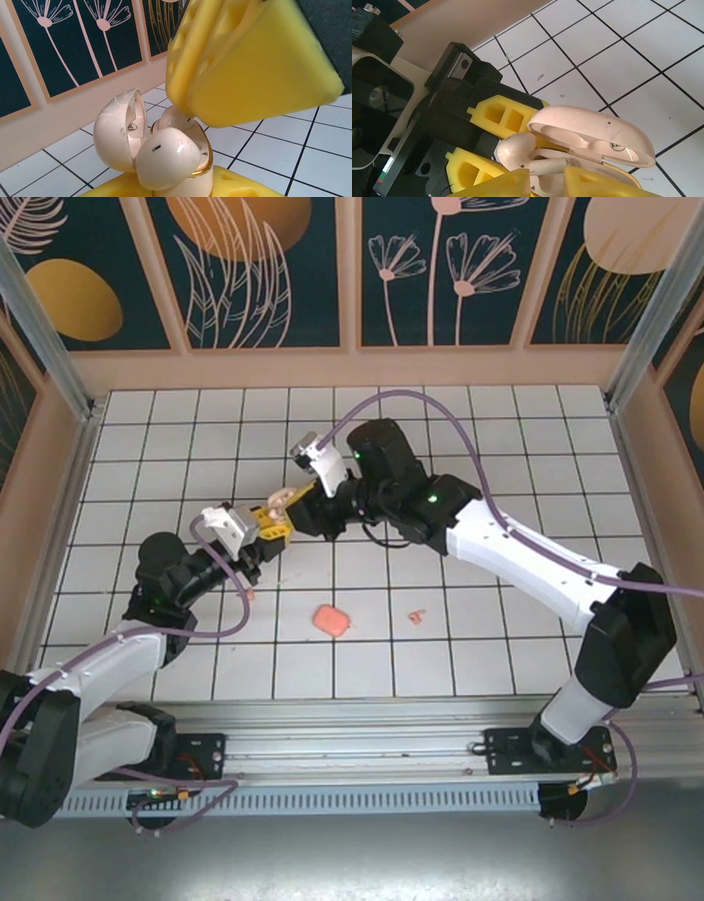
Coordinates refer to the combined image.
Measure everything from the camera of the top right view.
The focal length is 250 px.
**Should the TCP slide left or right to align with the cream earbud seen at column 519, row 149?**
left

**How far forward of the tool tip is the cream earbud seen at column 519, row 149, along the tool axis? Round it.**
1 cm

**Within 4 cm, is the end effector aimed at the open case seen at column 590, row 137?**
yes

